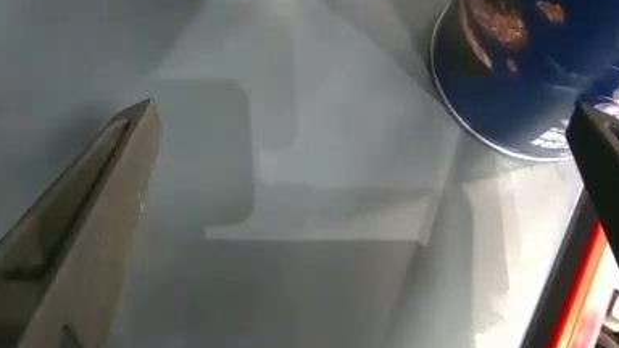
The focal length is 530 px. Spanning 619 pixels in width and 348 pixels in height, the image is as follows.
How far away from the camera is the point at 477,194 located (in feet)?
0.512

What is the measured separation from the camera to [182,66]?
166 millimetres

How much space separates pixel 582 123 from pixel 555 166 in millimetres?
46

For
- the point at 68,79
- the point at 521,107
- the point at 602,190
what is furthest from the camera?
the point at 68,79

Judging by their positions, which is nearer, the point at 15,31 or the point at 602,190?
the point at 602,190

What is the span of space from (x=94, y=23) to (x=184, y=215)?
7.1 centimetres

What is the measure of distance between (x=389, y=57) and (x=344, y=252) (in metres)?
0.063

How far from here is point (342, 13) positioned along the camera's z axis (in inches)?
6.74

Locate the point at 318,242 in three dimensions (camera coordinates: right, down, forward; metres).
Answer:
(0.002, 0.020, 0.153)

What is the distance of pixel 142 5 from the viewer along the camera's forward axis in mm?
172

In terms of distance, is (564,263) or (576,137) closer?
(576,137)

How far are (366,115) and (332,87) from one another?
0.045 ft

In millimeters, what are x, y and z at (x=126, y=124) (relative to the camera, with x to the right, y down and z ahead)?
(-38, -10, 111)

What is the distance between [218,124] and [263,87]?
0.060 feet

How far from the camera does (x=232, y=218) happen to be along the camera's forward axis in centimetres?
15.5

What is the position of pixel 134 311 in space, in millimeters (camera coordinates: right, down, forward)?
(-48, 38, 149)

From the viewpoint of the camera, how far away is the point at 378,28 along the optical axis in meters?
0.170

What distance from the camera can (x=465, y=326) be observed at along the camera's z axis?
14.7 cm

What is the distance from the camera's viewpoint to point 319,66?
0.546 feet

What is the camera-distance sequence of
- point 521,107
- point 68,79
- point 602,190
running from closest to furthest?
point 602,190 → point 521,107 → point 68,79

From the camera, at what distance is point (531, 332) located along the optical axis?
151 millimetres

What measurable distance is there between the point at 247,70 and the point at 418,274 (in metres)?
0.081

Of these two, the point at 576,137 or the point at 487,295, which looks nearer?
the point at 576,137
